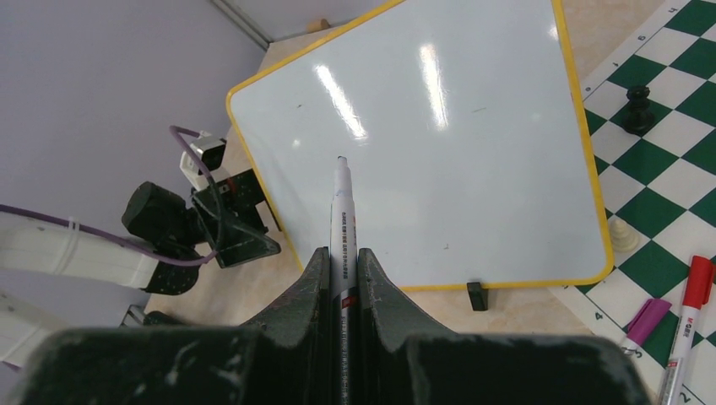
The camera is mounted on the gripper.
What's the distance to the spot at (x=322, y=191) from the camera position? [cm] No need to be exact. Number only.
41

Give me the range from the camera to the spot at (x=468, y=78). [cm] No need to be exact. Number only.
29

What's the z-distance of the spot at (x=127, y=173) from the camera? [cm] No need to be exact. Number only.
79

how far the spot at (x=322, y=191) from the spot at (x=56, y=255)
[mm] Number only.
318

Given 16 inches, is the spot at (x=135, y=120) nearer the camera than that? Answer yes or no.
no

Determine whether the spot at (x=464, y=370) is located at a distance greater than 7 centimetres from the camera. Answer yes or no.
no

